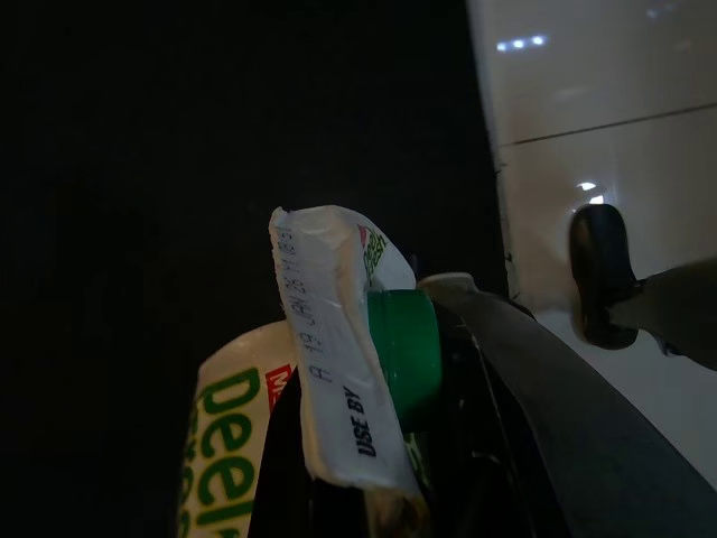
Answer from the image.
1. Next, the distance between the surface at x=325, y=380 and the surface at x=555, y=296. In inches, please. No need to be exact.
23
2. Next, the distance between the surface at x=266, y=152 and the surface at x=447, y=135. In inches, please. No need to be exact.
9
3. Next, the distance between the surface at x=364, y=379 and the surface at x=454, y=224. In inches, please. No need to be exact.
20
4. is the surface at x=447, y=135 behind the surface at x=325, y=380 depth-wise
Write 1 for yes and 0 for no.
1
